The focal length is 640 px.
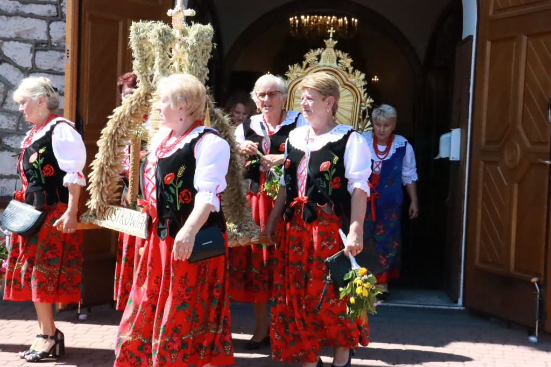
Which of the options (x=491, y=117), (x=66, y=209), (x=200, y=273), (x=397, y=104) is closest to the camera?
(x=200, y=273)

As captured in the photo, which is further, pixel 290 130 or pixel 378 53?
pixel 378 53

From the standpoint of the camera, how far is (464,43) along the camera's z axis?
19.0 ft

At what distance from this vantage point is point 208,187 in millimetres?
3131

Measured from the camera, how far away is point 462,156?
5.75m

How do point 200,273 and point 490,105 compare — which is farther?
point 490,105

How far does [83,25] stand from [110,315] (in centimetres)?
232

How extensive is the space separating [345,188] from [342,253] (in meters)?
0.38

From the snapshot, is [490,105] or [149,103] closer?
[149,103]

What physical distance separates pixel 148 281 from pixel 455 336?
2717 millimetres

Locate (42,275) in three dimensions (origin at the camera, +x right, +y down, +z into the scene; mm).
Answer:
(-1482, 587, 4102)

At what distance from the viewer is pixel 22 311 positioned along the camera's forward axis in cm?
524

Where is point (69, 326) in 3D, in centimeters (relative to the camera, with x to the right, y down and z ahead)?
(-157, 109, 489)

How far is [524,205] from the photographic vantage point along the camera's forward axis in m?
5.12

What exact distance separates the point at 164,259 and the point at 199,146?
0.60 meters

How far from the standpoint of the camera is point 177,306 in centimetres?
324

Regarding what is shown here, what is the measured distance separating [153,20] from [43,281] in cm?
251

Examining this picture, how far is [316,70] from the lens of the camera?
6.44 m

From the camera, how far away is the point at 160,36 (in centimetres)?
364

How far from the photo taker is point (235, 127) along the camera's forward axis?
4.47 meters

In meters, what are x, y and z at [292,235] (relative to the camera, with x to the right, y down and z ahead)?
(0.10, 0.31, 3.84)

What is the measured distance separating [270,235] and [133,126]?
42.0 inches

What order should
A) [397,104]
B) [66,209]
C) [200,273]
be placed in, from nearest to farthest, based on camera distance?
[200,273]
[66,209]
[397,104]
